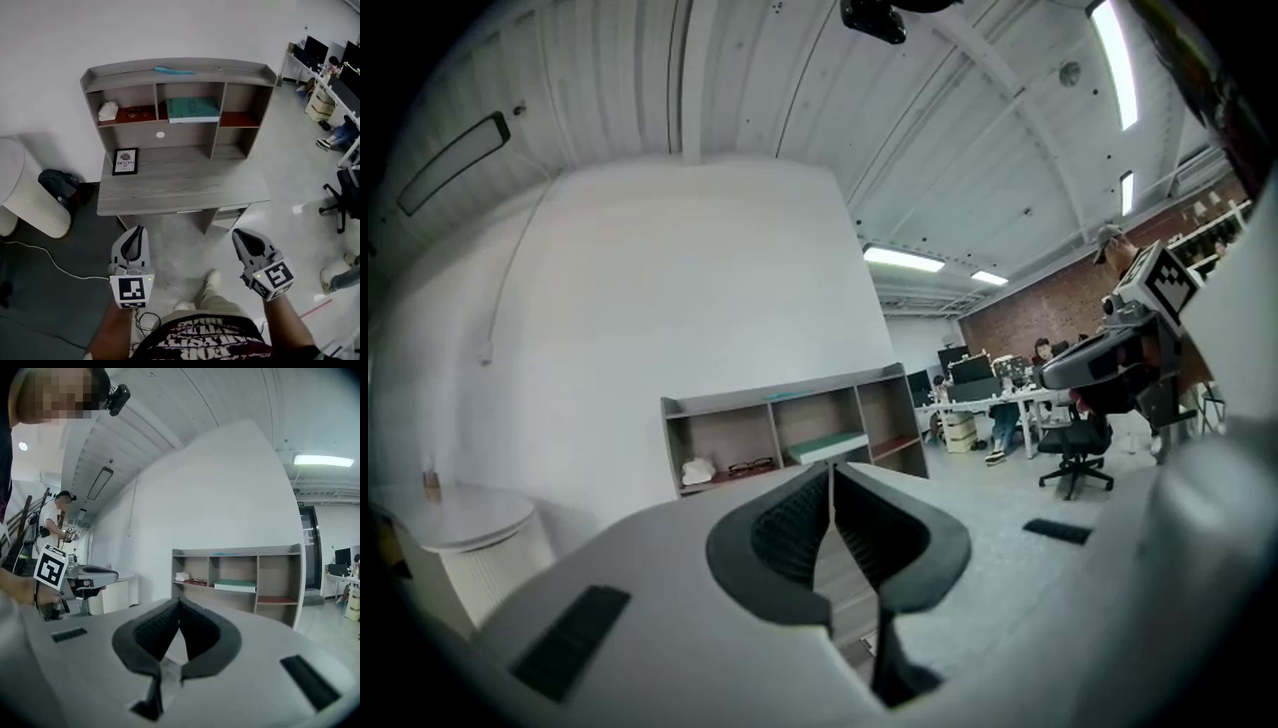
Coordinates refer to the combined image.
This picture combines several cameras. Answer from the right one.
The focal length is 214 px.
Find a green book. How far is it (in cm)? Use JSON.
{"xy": [825, 449], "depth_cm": 62.7}
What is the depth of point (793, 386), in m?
0.79
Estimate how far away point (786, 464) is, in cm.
63.9
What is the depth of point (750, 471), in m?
0.60
